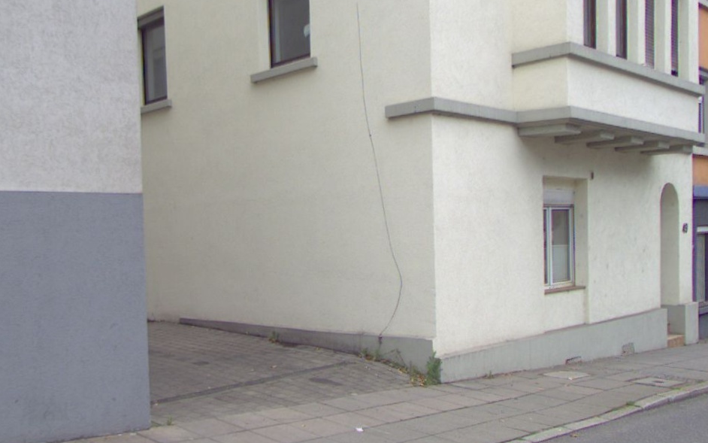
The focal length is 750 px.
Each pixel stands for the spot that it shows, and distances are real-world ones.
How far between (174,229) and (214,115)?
2.36 meters

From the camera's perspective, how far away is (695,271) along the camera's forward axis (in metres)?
18.1

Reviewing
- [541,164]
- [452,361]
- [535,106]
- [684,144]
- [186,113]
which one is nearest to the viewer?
[452,361]

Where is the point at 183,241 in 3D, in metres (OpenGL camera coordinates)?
(-3.28, -0.35, -14.04)

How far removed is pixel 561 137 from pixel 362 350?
195 inches

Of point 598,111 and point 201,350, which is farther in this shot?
point 598,111

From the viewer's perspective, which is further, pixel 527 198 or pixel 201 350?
pixel 527 198

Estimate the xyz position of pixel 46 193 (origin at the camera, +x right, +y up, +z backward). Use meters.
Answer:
(-2.54, 0.23, -5.88)

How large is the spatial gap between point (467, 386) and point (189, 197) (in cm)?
646

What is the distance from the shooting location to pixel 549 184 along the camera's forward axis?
1348 cm

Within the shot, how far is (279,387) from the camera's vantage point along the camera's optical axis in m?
8.81

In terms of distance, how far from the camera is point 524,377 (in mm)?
11154

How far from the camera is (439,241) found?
414 inches

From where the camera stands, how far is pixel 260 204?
12668 mm

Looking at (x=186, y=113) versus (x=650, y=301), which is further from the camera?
(x=650, y=301)

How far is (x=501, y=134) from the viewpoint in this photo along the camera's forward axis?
11832mm

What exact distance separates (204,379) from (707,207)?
14234 millimetres

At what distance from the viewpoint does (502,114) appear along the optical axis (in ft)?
38.4

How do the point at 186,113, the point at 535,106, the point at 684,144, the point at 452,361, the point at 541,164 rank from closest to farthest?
1. the point at 452,361
2. the point at 535,106
3. the point at 541,164
4. the point at 186,113
5. the point at 684,144

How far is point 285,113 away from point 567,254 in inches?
229

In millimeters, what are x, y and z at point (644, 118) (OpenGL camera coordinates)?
(4648, 1589, -13487)

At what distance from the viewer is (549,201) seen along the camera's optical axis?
44.4 ft

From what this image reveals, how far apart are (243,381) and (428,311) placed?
289 cm
